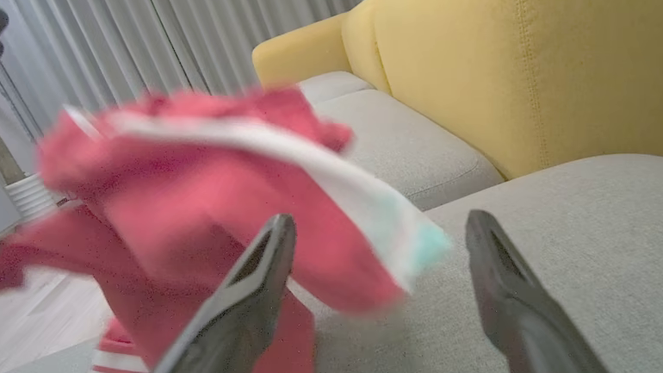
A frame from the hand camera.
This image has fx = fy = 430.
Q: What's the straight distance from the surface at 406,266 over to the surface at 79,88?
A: About 4.10 m.
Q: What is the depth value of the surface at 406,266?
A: It's 0.15 m away.
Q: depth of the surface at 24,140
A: Approximately 3.61 m.
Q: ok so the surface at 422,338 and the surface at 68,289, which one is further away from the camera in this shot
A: the surface at 68,289
